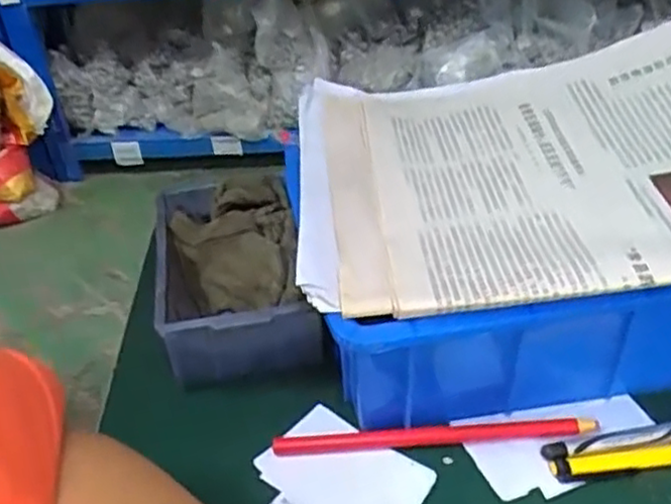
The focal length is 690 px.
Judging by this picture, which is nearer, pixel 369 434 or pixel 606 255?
pixel 606 255

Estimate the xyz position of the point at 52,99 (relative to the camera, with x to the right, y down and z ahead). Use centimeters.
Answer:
(-111.9, -60.4, 268.7)

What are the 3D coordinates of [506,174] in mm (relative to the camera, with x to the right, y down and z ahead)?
(94, -43, 394)

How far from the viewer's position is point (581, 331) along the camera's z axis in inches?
13.45

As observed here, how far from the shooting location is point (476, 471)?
357 mm

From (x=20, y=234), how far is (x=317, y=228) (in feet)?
7.010

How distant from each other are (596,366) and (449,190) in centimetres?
11.9

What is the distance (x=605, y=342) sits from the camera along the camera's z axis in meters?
0.353

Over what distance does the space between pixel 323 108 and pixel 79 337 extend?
154.0 centimetres

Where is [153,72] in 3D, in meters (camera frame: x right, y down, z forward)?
(-0.709, -0.700, 2.680)

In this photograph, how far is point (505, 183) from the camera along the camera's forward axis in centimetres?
38.7

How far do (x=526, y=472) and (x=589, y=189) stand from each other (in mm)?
149

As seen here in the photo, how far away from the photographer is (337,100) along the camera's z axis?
0.471m

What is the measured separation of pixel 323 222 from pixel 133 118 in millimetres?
2440

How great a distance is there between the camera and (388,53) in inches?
77.45

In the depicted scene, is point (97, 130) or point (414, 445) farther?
point (97, 130)

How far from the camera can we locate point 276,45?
6.537 feet

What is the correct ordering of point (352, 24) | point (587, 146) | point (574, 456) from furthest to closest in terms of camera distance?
point (352, 24), point (587, 146), point (574, 456)

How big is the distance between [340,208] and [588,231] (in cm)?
12.5

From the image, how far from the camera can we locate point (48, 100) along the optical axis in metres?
2.625

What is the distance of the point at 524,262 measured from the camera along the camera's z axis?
0.331 m

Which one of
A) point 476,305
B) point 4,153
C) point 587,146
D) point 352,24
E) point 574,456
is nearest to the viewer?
point 476,305

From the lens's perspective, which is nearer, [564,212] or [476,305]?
[476,305]
